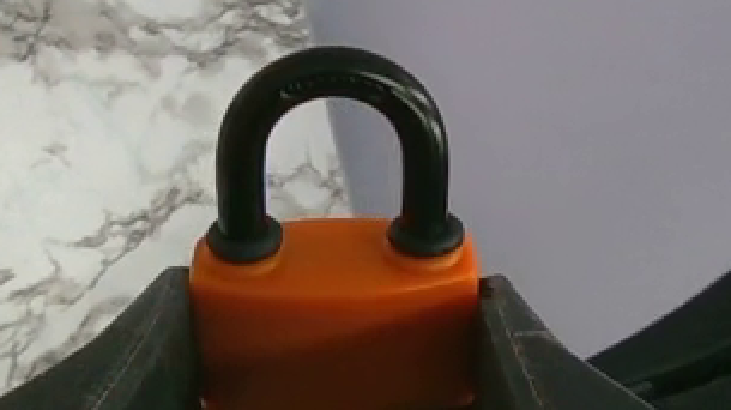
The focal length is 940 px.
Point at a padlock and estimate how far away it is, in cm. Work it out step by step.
Position in the image: (336, 324)
Opposite edges: (190, 276), (478, 276)
Size in pixels = 478 - 190 = 288 px
Actual size ≈ 4.1 cm
Depth = focal length × actual size / size in pixels = 940 × 4.1 / 288 = 13.4 cm
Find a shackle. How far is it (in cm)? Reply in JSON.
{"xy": [319, 73], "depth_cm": 12.5}
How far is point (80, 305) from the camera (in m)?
0.48
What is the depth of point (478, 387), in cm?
13.5
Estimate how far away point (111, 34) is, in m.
0.52
